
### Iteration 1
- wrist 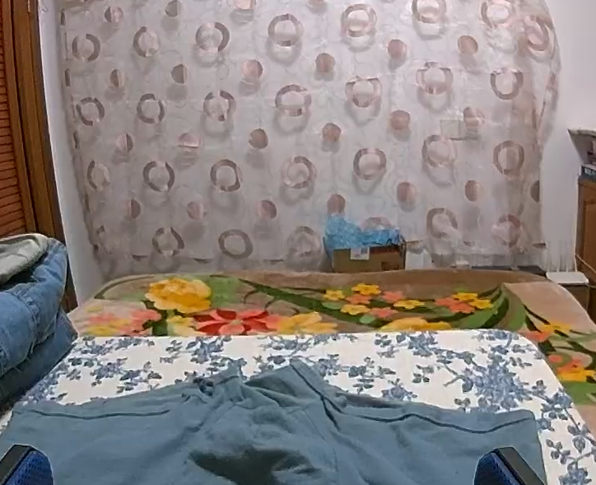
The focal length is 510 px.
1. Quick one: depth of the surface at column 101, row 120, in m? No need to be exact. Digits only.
2.2
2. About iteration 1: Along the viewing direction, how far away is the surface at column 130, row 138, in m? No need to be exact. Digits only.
2.2

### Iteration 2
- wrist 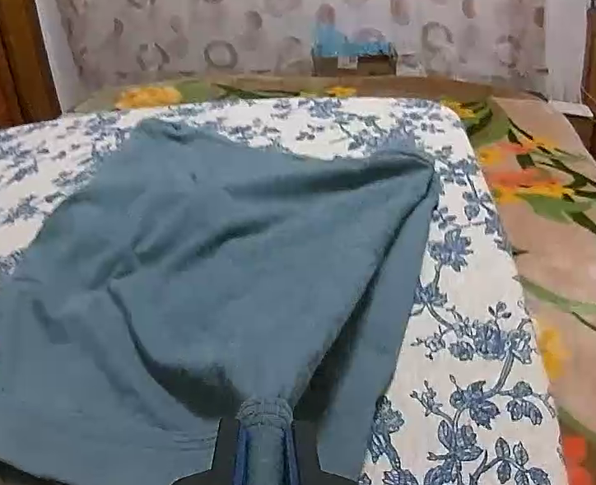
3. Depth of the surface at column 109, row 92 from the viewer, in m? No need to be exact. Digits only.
1.6
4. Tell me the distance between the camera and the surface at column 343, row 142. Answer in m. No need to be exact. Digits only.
0.4
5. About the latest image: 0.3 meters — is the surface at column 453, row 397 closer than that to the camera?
Yes
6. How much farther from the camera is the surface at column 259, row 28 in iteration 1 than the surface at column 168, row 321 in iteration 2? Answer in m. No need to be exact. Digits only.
1.8
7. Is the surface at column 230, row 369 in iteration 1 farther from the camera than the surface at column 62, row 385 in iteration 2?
Yes
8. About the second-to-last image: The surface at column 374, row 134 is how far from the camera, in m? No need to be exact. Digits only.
2.1
